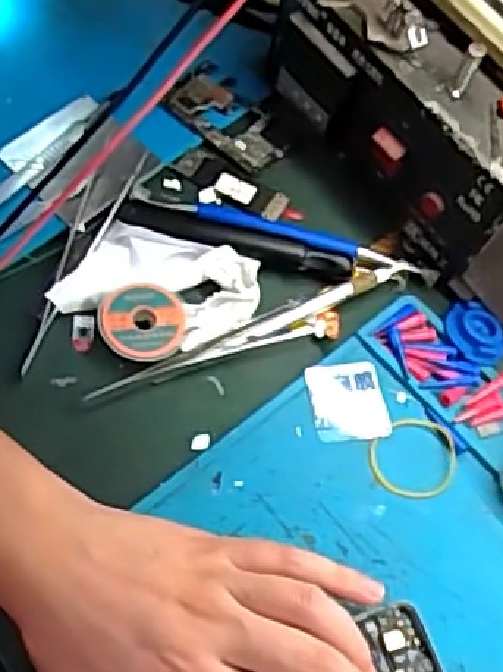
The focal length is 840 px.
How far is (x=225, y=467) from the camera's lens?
1.314 feet

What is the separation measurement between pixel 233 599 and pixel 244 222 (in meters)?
0.21

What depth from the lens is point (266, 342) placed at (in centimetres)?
43.6

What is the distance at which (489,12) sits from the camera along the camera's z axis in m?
0.42

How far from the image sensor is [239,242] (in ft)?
1.48

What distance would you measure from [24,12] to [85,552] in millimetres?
353

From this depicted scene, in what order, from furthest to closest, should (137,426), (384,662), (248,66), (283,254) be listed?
(248,66) → (283,254) → (137,426) → (384,662)

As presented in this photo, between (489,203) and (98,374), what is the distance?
0.20 meters

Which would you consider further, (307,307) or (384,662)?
(307,307)

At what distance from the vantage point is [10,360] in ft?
1.36

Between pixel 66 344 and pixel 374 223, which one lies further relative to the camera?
pixel 374 223

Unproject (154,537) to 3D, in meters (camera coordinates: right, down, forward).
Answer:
(-0.041, 0.086, 0.349)

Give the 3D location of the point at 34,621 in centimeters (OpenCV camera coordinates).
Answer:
(-8.6, 11.4, 32.0)

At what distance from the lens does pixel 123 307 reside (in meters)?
0.42

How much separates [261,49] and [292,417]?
243 millimetres

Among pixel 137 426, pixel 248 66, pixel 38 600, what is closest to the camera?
pixel 38 600

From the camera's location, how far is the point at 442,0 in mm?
426

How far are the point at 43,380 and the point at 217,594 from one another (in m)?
0.15

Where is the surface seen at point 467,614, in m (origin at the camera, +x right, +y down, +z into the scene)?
(0.098, 0.127, 0.385)

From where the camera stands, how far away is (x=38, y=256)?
1.440 ft

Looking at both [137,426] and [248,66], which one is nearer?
[137,426]

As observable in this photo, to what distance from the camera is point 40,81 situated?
498 millimetres

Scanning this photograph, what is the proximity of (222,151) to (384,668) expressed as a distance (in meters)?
0.29
